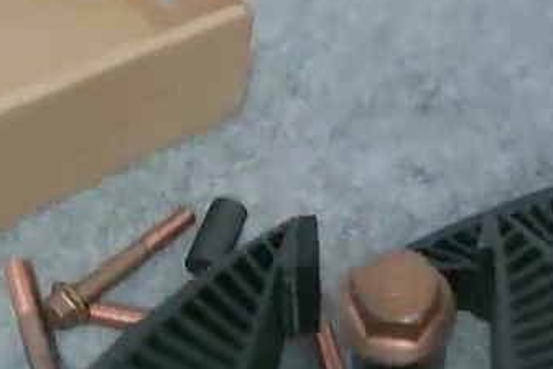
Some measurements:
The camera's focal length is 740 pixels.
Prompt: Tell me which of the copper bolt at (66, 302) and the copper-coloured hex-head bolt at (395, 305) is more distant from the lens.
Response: the copper bolt

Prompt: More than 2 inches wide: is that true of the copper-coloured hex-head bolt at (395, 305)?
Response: no

